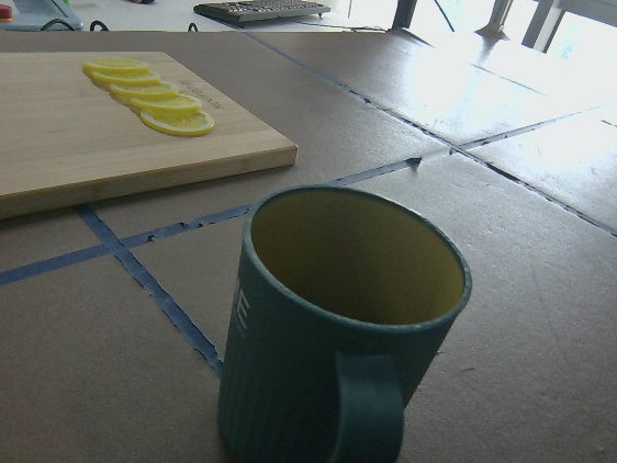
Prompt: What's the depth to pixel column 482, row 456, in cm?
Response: roughly 23.4 cm

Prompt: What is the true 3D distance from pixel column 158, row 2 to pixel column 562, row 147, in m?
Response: roughly 1.018 m

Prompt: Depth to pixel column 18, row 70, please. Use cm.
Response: roughly 44.0 cm

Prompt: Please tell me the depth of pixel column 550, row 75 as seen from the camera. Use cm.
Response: roughly 102.5 cm

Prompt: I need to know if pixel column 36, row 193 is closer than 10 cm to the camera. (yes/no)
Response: no

